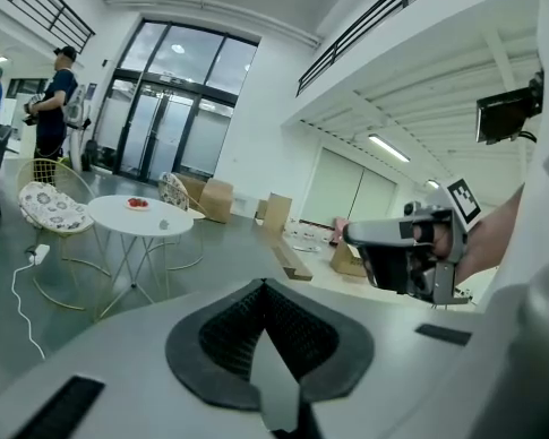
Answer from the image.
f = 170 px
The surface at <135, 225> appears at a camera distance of 53.6 cm.
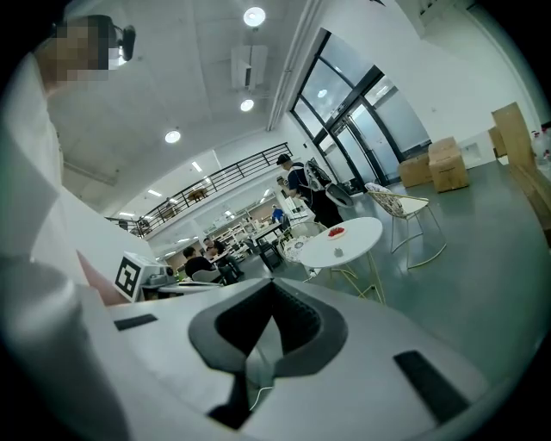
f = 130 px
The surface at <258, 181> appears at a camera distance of 530.3 cm.
